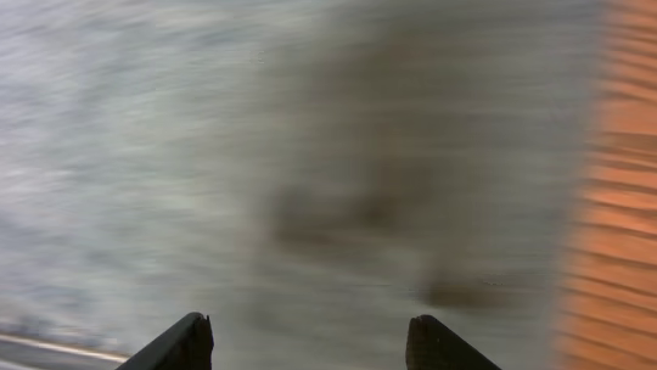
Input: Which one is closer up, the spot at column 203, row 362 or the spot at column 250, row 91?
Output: the spot at column 203, row 362
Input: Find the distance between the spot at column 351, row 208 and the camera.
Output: 0.161 meters
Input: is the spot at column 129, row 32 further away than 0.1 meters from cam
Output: yes
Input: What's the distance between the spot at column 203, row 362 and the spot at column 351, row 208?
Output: 0.086 meters
